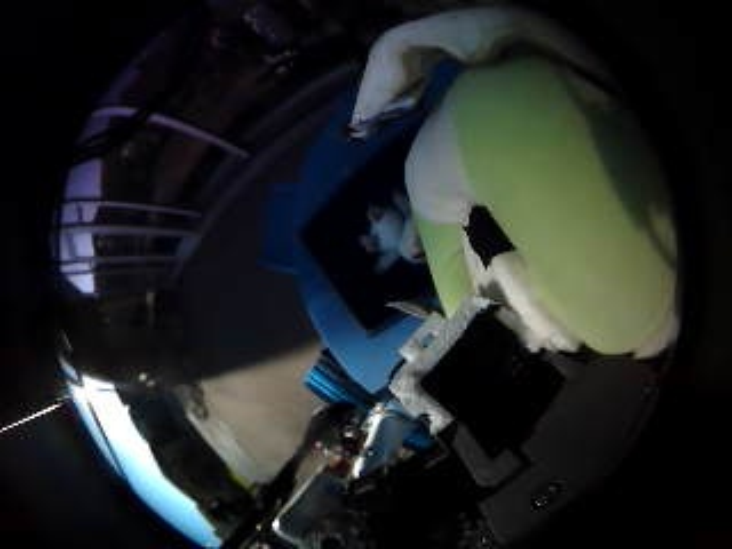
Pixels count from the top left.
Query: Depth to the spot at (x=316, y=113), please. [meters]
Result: 1.095 meters from the camera.
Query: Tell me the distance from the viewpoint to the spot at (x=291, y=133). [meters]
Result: Estimated at 1.197 meters.
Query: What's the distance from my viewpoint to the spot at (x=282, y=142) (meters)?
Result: I'd say 1.248 meters.
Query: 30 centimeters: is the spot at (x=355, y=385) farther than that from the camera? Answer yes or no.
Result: Yes
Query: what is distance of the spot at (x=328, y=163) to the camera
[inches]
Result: 15.4 inches from the camera.
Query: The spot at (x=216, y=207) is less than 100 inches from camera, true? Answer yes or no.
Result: Yes
